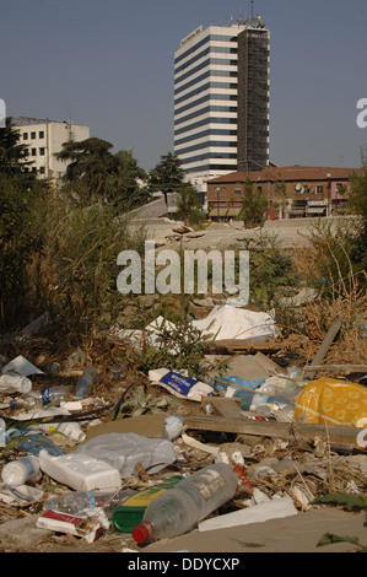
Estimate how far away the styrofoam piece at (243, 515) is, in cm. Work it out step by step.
Endpoints: (198, 525), (294, 504)
Real span ~ 39.6 cm
Apparent span = sqrt((294 - 198)**2 + (525 - 504)**2) = 98 px
Focal length ~ 570 px
Depth = focal length * real span / apparent span = 570 * 39.6 / 98 = 230.3 cm
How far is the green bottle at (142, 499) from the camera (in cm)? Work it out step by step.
Endpoints: (176, 475), (121, 532)
Real span ~ 32.6 cm
Apparent span = sqrt((176 - 121)**2 + (532 - 475)**2) = 79 px
Depth = focal length * real span / apparent span = 570 * 32.6 / 79 = 235.2 cm
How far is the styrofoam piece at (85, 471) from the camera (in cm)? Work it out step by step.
Endpoints: (40, 468), (120, 476)
Real span ~ 38.2 cm
Apparent span = sqrt((120 - 40)**2 + (476 - 468)**2) = 80 px
Depth = focal length * real span / apparent span = 570 * 38.2 / 80 = 272.2 cm
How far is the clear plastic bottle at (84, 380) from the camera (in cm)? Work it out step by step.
Endpoints: (93, 366), (78, 398)
Real span ~ 27.1 cm
Apparent span = sqrt((93 - 78)**2 + (398 - 366)**2) = 35 px
Depth = focal length * real span / apparent span = 570 * 27.1 / 35 = 441.3 cm
